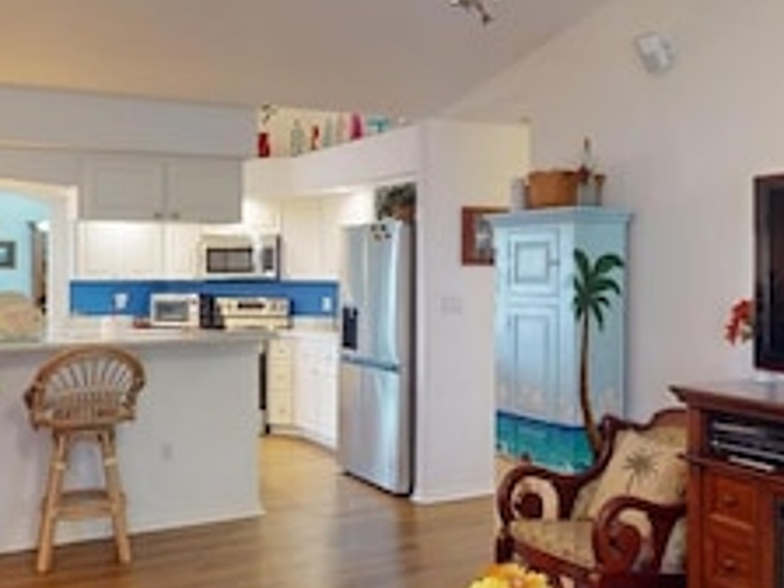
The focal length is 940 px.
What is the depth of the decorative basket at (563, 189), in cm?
432.8
